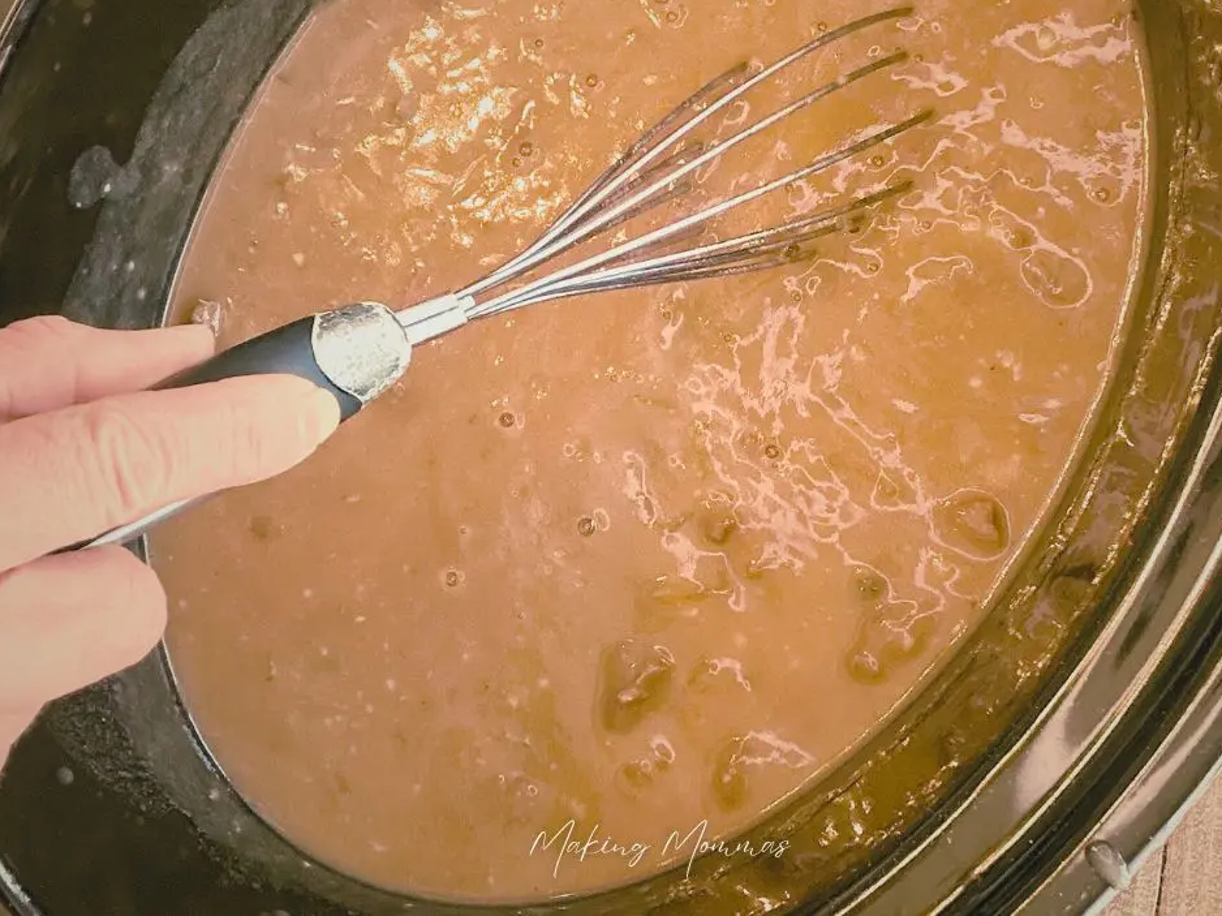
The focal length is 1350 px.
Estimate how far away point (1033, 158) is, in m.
0.326
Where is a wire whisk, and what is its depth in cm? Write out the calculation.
Pixel: (597, 211)
Edge pixels: (81, 543), (930, 112)
Size in the image = √((930 - 81)² + (543 - 112)²) = 952 px
Physical size ≈ 21.0 cm
Distance = focal length · physical size / size in the image = 1350 · 21.0 / 952 = 29.8 cm
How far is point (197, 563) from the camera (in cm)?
32.1
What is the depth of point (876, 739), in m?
0.323
